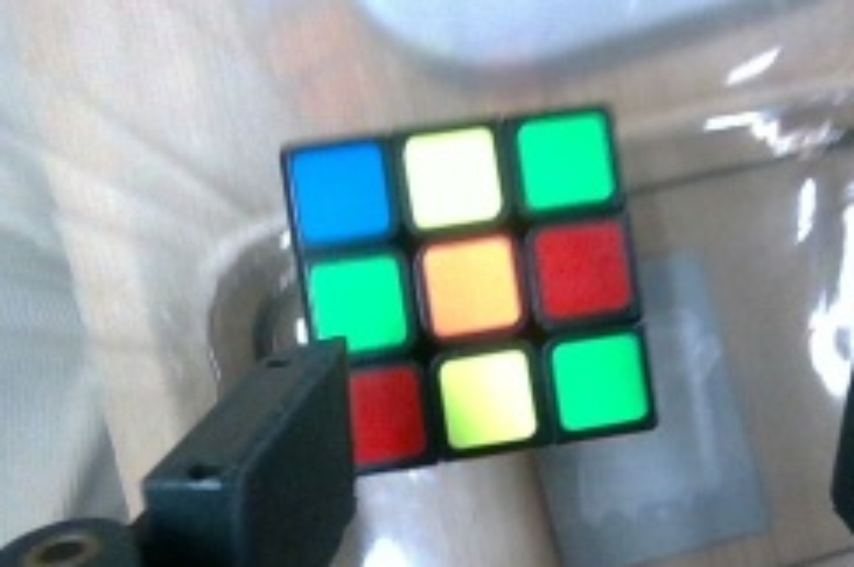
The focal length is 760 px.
need width of the scrambled puzzle cube
Report lengths in inches. 2.1in
